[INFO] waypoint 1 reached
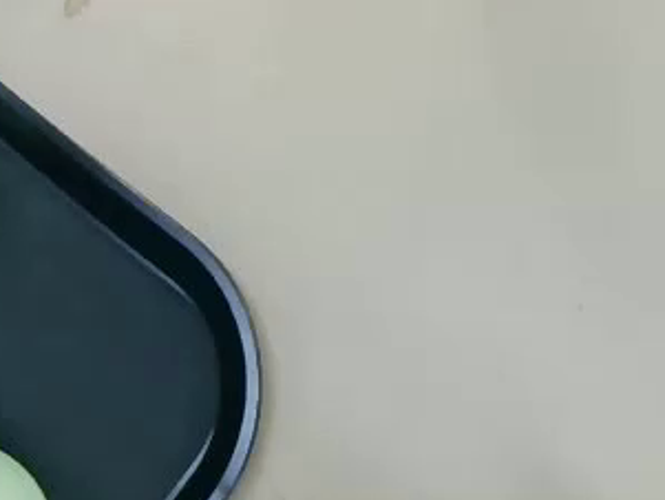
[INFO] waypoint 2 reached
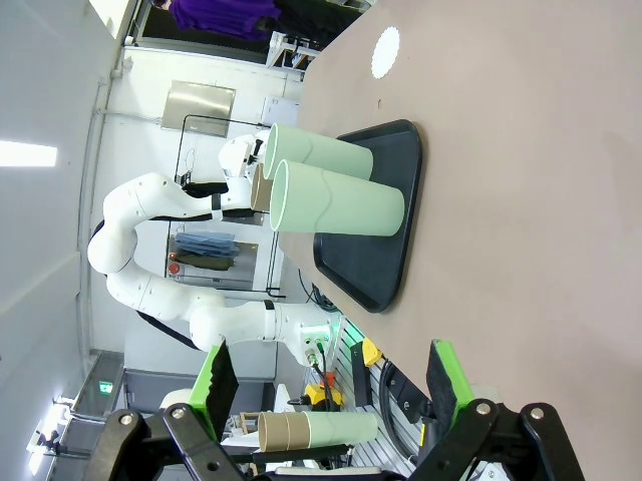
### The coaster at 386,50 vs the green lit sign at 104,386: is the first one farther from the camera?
no

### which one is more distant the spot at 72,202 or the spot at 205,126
the spot at 205,126

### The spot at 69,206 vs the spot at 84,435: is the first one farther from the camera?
yes

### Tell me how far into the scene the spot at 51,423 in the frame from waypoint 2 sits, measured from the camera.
approximately 105.5 in

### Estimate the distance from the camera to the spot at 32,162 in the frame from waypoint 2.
approximately 89.5 in

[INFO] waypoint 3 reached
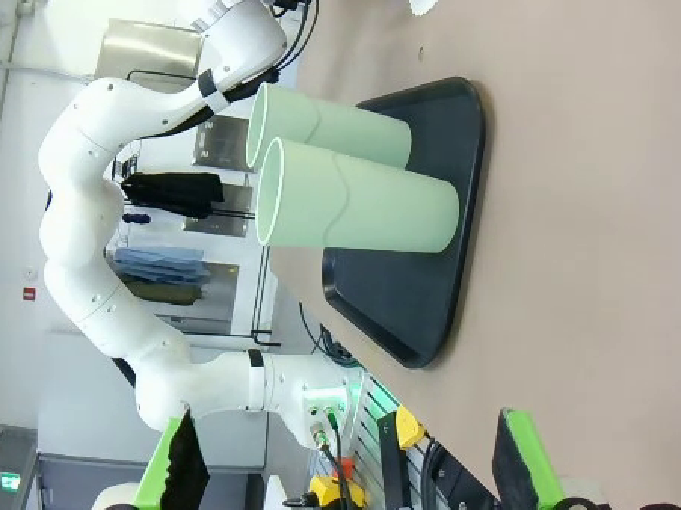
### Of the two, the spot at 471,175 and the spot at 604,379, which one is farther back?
the spot at 471,175

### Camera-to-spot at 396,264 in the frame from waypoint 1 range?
approximately 10.0 in

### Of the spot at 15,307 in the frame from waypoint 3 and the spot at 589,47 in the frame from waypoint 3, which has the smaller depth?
the spot at 589,47 in the frame from waypoint 3

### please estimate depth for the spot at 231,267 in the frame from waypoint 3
approximately 170.9 in

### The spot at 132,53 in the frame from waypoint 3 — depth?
approximately 154.2 in

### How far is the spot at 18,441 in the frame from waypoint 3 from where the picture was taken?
approximately 160.1 in

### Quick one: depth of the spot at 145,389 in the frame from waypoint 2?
approximately 168.0 in

